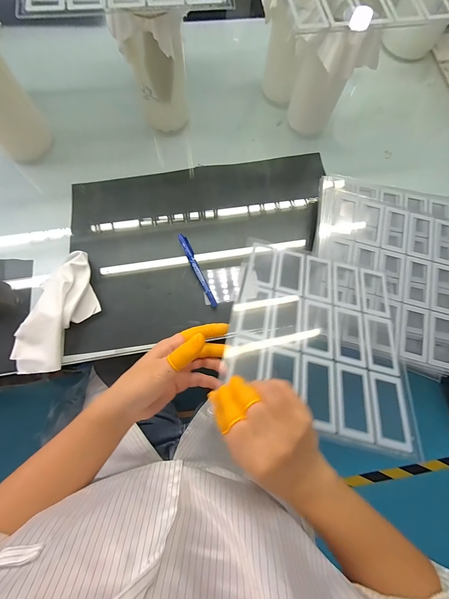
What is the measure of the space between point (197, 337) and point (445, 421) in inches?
56.17

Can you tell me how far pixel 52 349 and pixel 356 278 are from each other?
0.47m

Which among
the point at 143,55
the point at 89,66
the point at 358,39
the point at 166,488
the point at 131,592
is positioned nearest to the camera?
the point at 131,592

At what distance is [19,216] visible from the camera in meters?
1.23

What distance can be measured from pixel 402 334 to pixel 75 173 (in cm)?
74.1

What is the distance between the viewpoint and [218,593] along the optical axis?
0.18 m

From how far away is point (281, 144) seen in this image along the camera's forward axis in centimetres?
56.0

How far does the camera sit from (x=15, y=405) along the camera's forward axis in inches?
51.42

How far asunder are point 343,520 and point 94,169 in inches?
30.83

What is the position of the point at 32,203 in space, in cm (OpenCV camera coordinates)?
(-94.3, -46.9, 125.9)

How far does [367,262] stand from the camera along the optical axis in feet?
1.36

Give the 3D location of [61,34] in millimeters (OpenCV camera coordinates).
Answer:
(-278, -453, 438)

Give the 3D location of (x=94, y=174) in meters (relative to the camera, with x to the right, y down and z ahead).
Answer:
(-0.323, -0.308, 0.634)

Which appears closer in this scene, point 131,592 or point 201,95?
point 131,592

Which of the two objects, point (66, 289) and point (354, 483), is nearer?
point (66, 289)

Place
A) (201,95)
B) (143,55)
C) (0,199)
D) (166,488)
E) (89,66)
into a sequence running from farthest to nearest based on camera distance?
(0,199) > (201,95) > (89,66) > (143,55) > (166,488)

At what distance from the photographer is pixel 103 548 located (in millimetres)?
197

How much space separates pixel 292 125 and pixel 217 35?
1.637 ft

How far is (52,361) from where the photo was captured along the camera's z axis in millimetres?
386

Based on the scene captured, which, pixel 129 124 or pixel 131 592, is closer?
pixel 131 592

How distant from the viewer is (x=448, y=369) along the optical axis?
0.37 meters

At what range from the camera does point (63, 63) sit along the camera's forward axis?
0.47m

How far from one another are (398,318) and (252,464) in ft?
1.05
